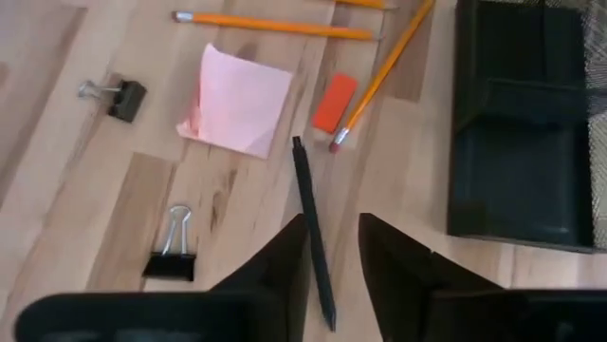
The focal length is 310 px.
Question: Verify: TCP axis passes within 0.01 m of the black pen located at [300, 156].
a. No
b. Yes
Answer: a

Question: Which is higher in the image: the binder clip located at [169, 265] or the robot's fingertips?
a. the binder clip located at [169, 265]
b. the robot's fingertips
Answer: b

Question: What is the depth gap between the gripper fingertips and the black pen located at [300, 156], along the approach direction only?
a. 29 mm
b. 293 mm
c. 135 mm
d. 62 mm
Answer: c

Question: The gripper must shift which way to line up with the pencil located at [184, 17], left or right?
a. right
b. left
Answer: b

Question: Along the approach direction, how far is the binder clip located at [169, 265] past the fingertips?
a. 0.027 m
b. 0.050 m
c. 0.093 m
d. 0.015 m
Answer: c

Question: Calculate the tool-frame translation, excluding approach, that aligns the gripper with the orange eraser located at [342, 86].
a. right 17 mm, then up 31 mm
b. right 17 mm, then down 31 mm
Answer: a

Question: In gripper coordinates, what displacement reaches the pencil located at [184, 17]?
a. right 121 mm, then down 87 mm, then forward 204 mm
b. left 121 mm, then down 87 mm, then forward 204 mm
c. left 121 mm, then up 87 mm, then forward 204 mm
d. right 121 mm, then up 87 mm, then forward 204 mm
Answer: c

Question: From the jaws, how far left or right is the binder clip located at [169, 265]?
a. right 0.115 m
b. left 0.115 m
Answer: b

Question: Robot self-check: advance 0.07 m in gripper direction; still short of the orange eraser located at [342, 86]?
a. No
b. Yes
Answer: b

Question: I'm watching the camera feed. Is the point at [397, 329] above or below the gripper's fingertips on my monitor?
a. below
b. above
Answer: a

